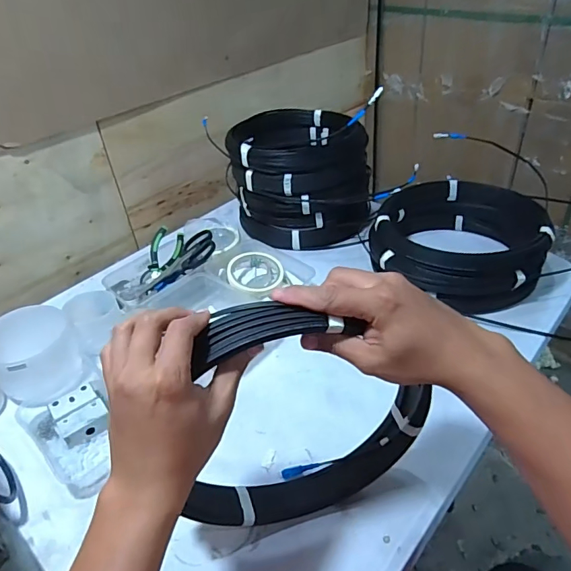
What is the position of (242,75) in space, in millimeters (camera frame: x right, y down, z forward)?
(-112, -542, 1162)

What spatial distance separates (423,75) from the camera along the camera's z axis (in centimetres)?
139.4

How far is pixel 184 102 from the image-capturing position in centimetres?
105.3

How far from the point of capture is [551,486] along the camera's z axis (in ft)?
1.03

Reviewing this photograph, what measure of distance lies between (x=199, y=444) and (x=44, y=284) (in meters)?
0.80

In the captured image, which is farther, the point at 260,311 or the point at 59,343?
the point at 59,343

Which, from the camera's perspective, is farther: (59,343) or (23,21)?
(23,21)

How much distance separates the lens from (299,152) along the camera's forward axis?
2.793ft

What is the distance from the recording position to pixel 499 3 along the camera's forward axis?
46.24 inches

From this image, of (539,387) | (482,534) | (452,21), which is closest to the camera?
(539,387)

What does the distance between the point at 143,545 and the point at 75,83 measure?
86.2 centimetres

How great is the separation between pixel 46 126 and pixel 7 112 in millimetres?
70

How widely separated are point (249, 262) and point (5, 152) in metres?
0.49

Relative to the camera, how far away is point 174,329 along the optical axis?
0.33 m

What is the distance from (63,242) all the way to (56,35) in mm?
396

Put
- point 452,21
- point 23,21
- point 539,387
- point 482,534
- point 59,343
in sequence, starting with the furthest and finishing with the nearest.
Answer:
point 452,21, point 482,534, point 23,21, point 59,343, point 539,387

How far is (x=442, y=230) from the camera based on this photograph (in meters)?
0.92

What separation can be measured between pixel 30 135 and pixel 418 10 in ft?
3.63

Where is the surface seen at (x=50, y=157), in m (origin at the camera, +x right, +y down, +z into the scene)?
(-0.468, -0.253, 0.888)

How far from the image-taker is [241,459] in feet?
1.81

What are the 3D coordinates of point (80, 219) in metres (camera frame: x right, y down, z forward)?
(-0.449, -0.144, 0.978)

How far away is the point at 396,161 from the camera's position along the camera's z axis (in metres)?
1.61

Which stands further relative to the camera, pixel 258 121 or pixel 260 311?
pixel 258 121
